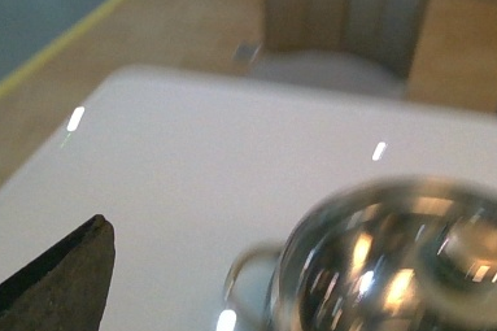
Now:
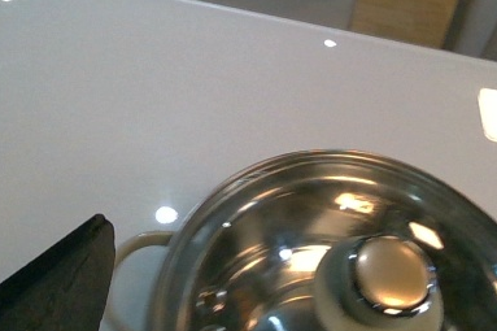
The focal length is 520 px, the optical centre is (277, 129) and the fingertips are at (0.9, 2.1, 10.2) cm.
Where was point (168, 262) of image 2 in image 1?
[281, 263]
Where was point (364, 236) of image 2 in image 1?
[450, 224]
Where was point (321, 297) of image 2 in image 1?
[422, 273]
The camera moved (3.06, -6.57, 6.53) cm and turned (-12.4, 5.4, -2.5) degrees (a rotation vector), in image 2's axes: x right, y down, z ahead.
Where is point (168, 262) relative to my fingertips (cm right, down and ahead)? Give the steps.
Match in image 1: (281, 263)
Lens distortion: small
Without the rotation = (281, 263) rotated by (12.4, -5.4, 2.5) degrees = (229, 147)
Parallax in y = 147 − 262 = -115 px
Pixels from centre = 147 − 129 = 18 px
Depth = (focal length × move down − pixels from centre × move ahead) / parallax = (520 × (-6.57) − 18 × 6.53) / (-115) = (-3416.4 − 117.54) / (-115) = -3533.94 / (-115) = 30.7 cm
Right of the camera = (x − centre x) × depth / focal length = (168 − 277) × 30.7 / 520 = -6.4 cm
Down from the camera = (y − centre y) × depth / focal length = (262 − 129) × 30.7 / 520 = 7.9 cm
Offset = (right, down, depth) − fingertips = (-6.4, 7.9, 30.7) − (0.9, 2.1, 10.2) = (-7.3, 5.8, 20.5) cm
Between the fingers? no
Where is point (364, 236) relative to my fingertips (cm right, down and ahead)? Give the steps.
Match in image 1: (450, 224)
Lens distortion: small
Without the rotation = (450, 224) rotated by (12.4, -5.4, 2.5) degrees = (393, 115)
Parallax in y = 115 − 236 = -121 px
Pixels from centre = 115 − 129 = -14 px
Depth = (focal length × move down − pixels from centre × move ahead) / parallax = (520 × (-6.57) − (-14) × 6.53) / (-121) = (-3416.4 − (-91.42)) / (-121) = -3324.98 / (-121) = 27.5 cm
Right of the camera = (x − centre x) × depth / focal length = (364 − 277) × 27.5 / 520 = 4.6 cm
Down from the camera = (y − centre y) × depth / focal length = (236 − 129) × 27.5 / 520 = 5.7 cm
Offset = (right, down, depth) − fingertips = (4.6, 5.7, 27.5) − (0.9, 2.1, 10.2) = (3.7, 3.6, 17.3) cm
Between the fingers? no
